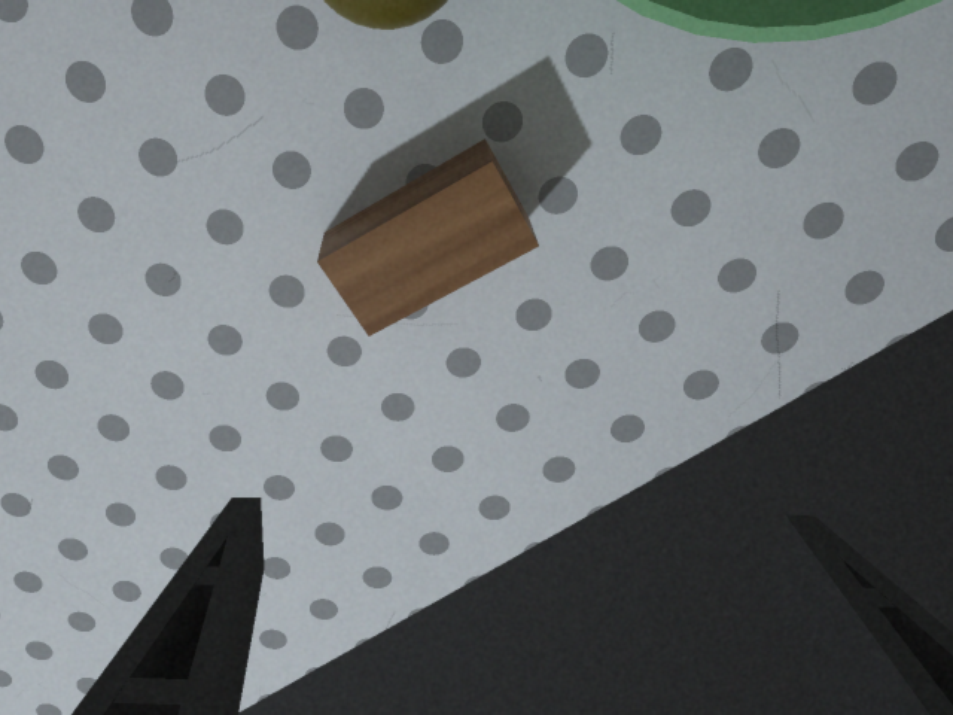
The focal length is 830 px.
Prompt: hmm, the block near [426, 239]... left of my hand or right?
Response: left

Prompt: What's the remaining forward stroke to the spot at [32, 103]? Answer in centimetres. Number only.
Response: 13.2

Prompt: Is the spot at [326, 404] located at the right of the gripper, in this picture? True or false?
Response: False

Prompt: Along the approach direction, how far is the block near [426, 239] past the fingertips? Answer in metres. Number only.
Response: 0.108

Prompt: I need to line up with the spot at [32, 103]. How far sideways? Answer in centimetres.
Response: 12.0 left

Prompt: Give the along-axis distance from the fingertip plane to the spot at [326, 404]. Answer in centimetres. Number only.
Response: 13.2

